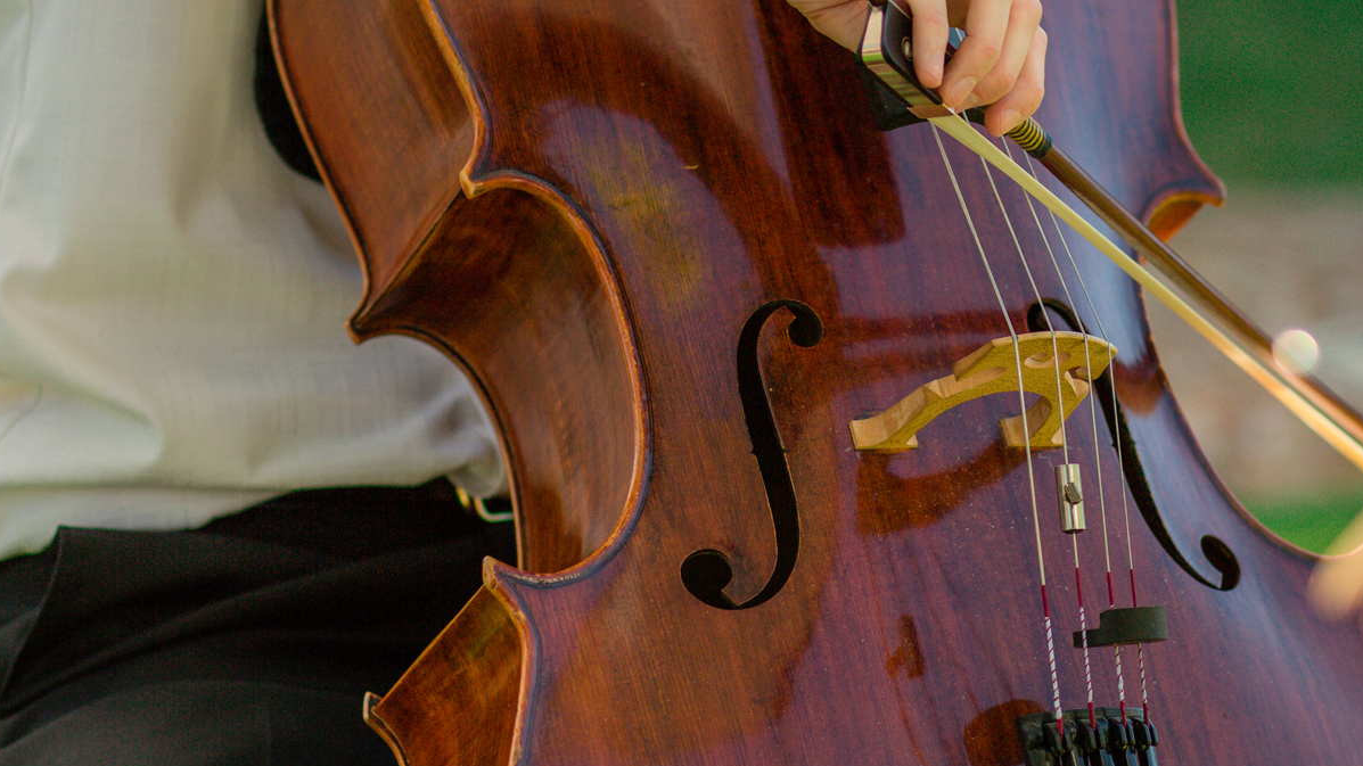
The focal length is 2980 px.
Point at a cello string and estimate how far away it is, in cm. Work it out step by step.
Location: (1019, 427)
Opposite edges: (939, 129), (1060, 725)
Size in pixels = sqrt((1060 - 939)^2 + (725 - 129)^2) = 608 px
Physical size ≈ 22.5 cm
Depth = focal length * physical size / size in pixels = 2980 * 22.5 / 608 = 110.3 cm
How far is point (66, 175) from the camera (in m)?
1.219
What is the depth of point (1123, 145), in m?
1.340
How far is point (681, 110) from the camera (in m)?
1.195
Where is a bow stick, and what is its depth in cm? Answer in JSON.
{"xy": [1200, 309], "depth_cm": 119.9}
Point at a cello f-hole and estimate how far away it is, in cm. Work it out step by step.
Location: (766, 458)
Opposite edges: (737, 609), (786, 302)
Size in pixels = sqrt((786 - 737)^2 + (609 - 302)^2) = 311 px
Physical size ≈ 11.7 cm
Depth = focal length * physical size / size in pixels = 2980 * 11.7 / 311 = 112.1 cm
